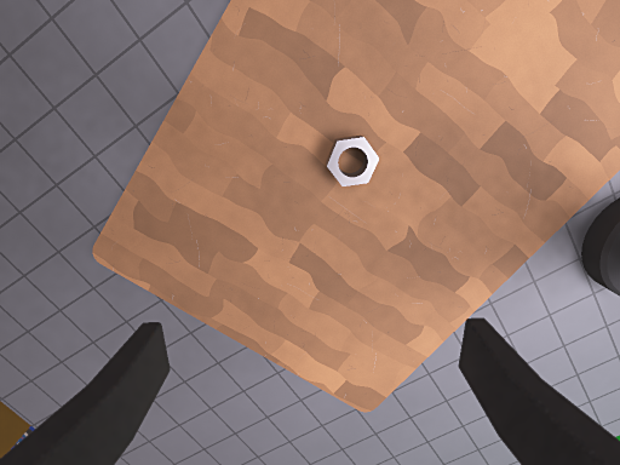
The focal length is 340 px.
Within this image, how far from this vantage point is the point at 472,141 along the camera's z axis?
0.25 meters

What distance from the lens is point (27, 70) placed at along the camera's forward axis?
0.23 meters

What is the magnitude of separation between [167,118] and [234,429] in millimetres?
301

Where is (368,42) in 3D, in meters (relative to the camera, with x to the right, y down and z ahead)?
(0.039, -0.127, 0.230)

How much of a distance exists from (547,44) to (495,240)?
0.467ft

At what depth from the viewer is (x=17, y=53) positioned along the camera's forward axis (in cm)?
23.1

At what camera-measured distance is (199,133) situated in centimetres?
24.8

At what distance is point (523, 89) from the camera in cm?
24.1

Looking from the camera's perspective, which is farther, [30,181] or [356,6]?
[30,181]

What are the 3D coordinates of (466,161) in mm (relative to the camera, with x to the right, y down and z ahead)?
(118, -53, 258)

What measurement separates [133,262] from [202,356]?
4.23 inches

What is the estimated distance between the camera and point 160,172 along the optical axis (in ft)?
0.84

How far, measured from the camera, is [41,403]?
1.096 ft

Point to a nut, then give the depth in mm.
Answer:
(362, 171), 247 mm

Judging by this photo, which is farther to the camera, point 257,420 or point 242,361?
point 257,420

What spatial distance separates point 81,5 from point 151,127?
8.3 cm

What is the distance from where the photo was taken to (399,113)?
0.24 m
